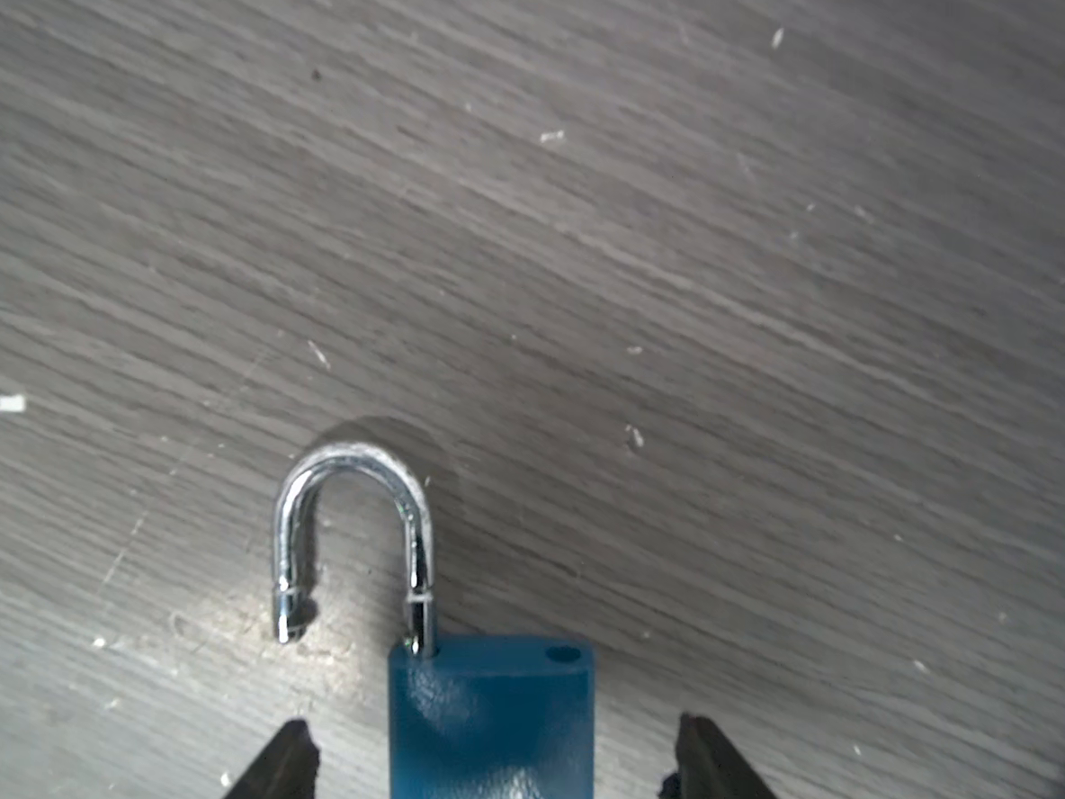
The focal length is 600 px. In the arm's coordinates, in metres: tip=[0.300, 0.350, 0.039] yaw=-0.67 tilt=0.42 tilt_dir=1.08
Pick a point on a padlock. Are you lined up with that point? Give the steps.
Padlock: at (487, 696)
Where the gripper would land: (497, 714)
Error right in the picture ~ -0.001 m
Error up in the picture ~ 0.003 m
Picture right, in the arm's axes = (cos(yaw), sin(yaw)) = (cos(-0.67), sin(-0.67)) = (0.784, -0.621)
Picture up, in the arm's axes = (-sin(yaw), cos(yaw)) = (0.621, 0.784)
Move = error right * picture right + error up * picture up = -0.001 * (0.784, -0.621) + 0.003 * (0.621, 0.784) = (0.001, 0.003) m
New position = tip + move = (0.300, 0.350) + (0.001, 0.003) = (0.301, 0.353) m
Length of the move = sqrt(0.001**2 + 0.003**2) = 0.003 m
Lined up (within 0.02 m)? 0.003 < 0.02, so yes
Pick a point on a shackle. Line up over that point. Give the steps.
Shackle: at (336, 456)
Where the gripper would land: (497, 714)
Error right in the picture ~ -0.031 m
Error up in the picture ~ 0.041 m
Picture right, in the arm's axes = (cos(yaw), sin(yaw)) = (cos(-0.67), sin(-0.67)) = (0.784, -0.621)
Picture up, in the arm's axes = (-sin(yaw), cos(yaw)) = (0.621, 0.784)
Move = error right * picture right + error up * picture up = -0.031 * (0.784, -0.621) + 0.041 * (0.621, 0.784) = (0.001, 0.051) m
New position = tip + move = (0.300, 0.350) + (0.001, 0.051) = (0.301, 0.401) m
Length of the move = sqrt(0.001**2 + 0.051**2) = 0.051 m
Already lined up (within 0.02 m)? 0.051 >= 0.02, so no
